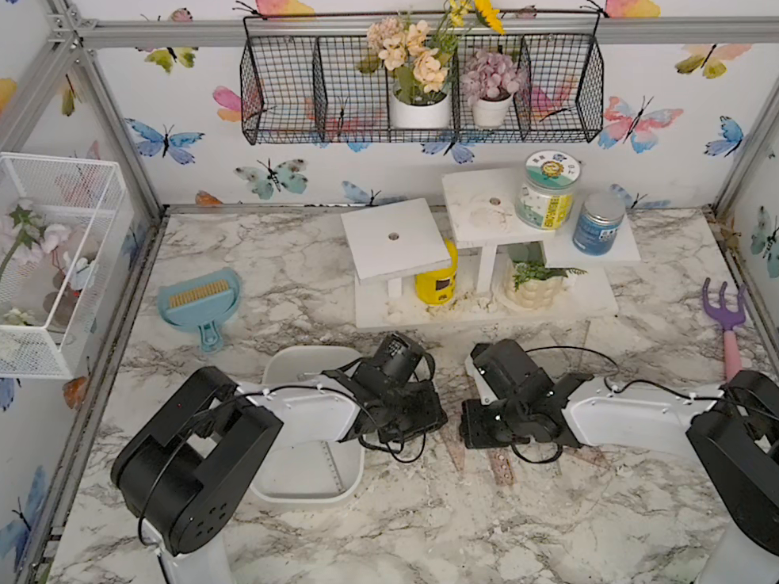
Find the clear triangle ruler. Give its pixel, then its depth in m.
(572, 343), 1.041 m
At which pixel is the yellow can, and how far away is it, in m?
(436, 288), 1.021 m
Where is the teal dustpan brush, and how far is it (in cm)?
(200, 302), 107.3 cm
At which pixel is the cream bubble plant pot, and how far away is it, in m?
(534, 286), 1.002 m
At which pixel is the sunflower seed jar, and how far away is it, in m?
(546, 203), 0.845 m
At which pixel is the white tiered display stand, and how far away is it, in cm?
(475, 263), 103.0 cm
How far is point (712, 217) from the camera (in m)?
1.252
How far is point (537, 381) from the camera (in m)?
0.747
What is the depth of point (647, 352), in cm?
102.7
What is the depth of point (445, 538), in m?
0.836
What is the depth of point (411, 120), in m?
0.944
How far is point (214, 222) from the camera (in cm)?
122.8
